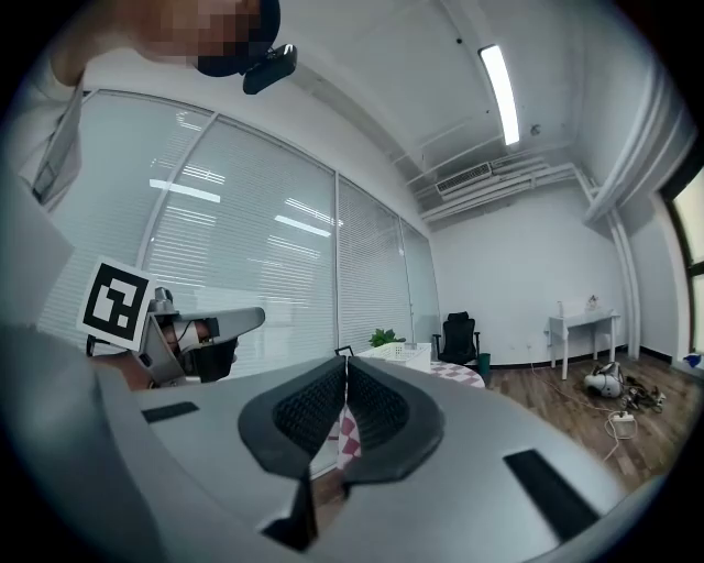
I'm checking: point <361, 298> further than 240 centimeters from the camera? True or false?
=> false
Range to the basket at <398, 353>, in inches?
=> 37.1 inches or so.
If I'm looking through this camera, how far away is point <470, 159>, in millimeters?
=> 2156 millimeters, roughly.
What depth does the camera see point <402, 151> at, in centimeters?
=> Looks like 227.5 centimeters.
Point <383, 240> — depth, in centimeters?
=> The depth is 176.1 centimeters.
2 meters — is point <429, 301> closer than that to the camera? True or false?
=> false
